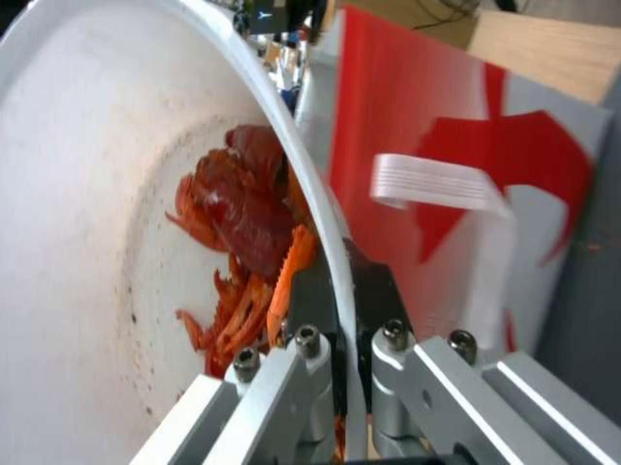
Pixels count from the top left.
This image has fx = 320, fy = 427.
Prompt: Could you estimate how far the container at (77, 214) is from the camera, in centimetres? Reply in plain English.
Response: The container at (77, 214) is at a depth of 22.2 centimetres.

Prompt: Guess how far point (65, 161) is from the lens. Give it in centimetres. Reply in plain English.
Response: The camera is separated from point (65, 161) by 20.8 centimetres.

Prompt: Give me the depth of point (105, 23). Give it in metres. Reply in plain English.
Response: The range from the camera to point (105, 23) is 0.173 metres.

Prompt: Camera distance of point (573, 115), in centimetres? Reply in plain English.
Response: The depth of point (573, 115) is 32.6 centimetres.

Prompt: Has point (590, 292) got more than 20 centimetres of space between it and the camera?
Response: yes

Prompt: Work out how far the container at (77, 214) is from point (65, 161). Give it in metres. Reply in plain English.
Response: The estimated distance from point (65, 161) to the container at (77, 214) is 0.029 metres.

